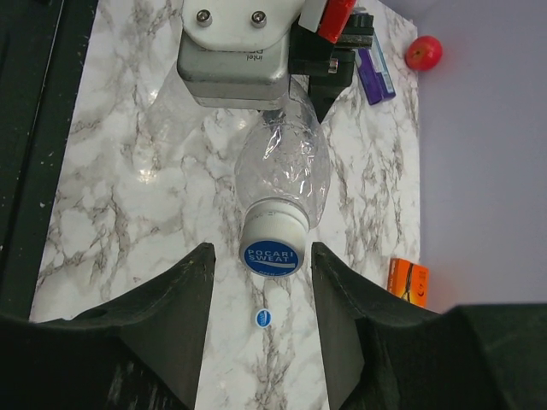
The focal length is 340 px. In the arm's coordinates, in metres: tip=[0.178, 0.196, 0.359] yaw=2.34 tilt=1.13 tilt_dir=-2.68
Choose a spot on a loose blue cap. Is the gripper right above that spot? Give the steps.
Loose blue cap: pixel (263, 319)
Where the gripper would land: (262, 251)
Gap right in the picture: about 0.197 m
Gap up in the picture: about -0.090 m
Picture right, in the arm's axes = (cos(yaw), sin(yaw)) = (cos(2.34), sin(2.34)) = (-0.696, 0.718)
Picture up, in the arm's axes = (-sin(yaw), cos(yaw)) = (-0.718, -0.696)
Move = gap right * picture right + gap up * picture up = 0.197 * (-0.696, 0.718) + (-0.090) * (-0.718, -0.696) = (-0.072, 0.204) m
New position = tip + move = (0.178, 0.196) + (-0.072, 0.204) = (0.106, 0.400) m
Distance to move = sqrt((-0.072)^2 + 0.204^2) = 0.216 m
Lined up (within 0.02 m)? 0.216 >= 0.02, so no
